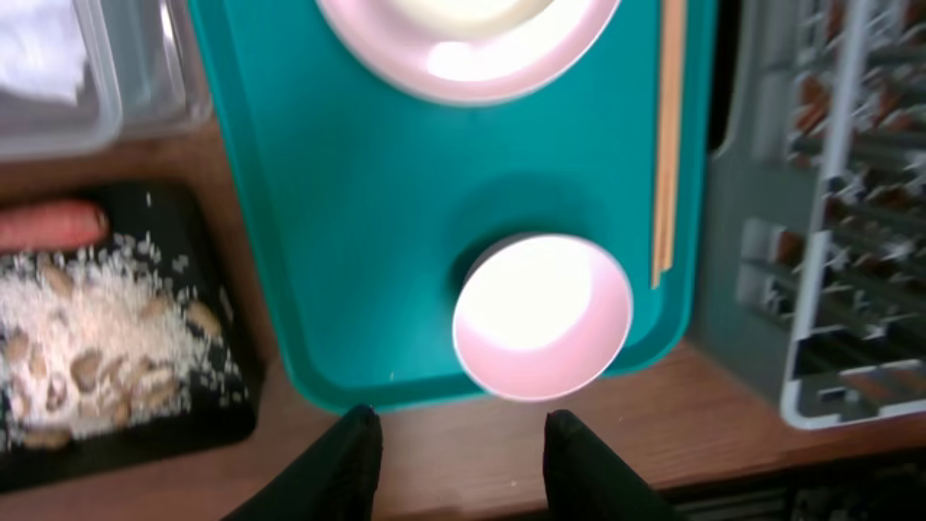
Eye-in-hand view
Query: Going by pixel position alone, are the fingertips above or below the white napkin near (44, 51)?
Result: In the photo, the fingertips are below the white napkin near (44, 51).
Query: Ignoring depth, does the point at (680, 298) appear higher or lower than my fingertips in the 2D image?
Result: The point at (680, 298) is higher in the 2D image.
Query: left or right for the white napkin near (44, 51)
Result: Left!
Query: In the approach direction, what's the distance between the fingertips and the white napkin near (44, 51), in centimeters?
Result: Close to 19.9 cm.
